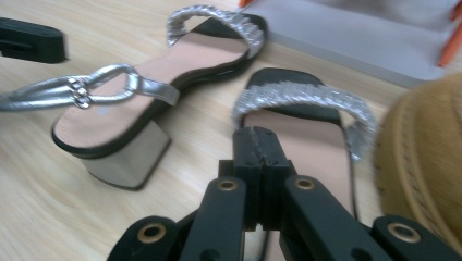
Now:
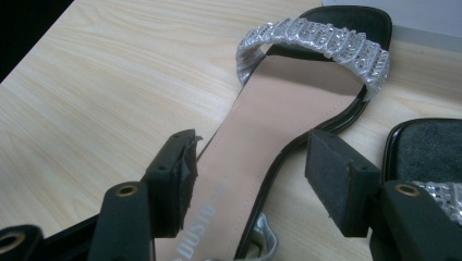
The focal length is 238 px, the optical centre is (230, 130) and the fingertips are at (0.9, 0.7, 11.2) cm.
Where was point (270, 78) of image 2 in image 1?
[190, 43]
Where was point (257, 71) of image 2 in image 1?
[182, 39]
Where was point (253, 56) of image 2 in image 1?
[179, 27]
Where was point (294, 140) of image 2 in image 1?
[199, 70]
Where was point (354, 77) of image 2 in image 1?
[244, 44]
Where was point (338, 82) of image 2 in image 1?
[234, 47]
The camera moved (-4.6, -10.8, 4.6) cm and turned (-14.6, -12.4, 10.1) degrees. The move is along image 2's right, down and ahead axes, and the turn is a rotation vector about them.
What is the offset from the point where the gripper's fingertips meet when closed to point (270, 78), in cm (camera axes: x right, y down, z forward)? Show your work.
Same point in image 1: (190, 43)
Lens distortion: small
Corrected for the turn = (190, 43) rotated by (14.6, 12.4, -10.1) degrees = (218, -26)
Shift in y = -26 - 78 = -104 px
Pixels from centre = -26 - 130 = -156 px
Depth = (focal length * move down - pixels from centre * move ahead) / shift = (238 * (-10.8) - (-156) * 4.6) / (-104) = (-2570.4 - (-717.6)) / (-104) = -1852.8 / (-104) = 17.8 cm
Right of the camera = (x - centre x) * depth / focal length = (270 - 230) * 17.8 / 238 = 3.0 cm
Down from the camera = (y - centre y) * depth / focal length = (78 - 130) * 17.8 / 238 = -3.9 cm
Offset = (right, down, depth) - fingertips = (3.0, -3.9, 17.8) - (0.9, 0.7, 11.2) = (2.1, -4.6, 6.6) cm
Would the fingertips close on that exact spot? no
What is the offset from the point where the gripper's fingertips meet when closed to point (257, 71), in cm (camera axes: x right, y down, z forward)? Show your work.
Same point in image 1: (182, 39)
Lens distortion: small
Corrected for the turn = (182, 39) rotated by (14.6, 12.4, -10.1) degrees = (209, -29)
Shift in y = -29 - 71 = -100 px
Pixels from centre = -29 - 130 = -159 px
Depth = (focal length * move down - pixels from centre * move ahead) / shift = (238 * (-10.8) - (-159) * 4.6) / (-100) = (-2570.4 - (-731.4)) / (-100) = -1839 / (-100) = 18.4 cm
Right of the camera = (x - centre x) * depth / focal length = (257 - 230) * 18.4 / 238 = 2.1 cm
Down from the camera = (y - centre y) * depth / focal length = (71 - 130) * 18.4 / 238 = -4.6 cm
Offset = (right, down, depth) - fingertips = (2.1, -4.6, 18.4) - (0.9, 0.7, 11.2) = (1.2, -5.3, 7.2) cm
Would the fingertips close on that exact spot? no
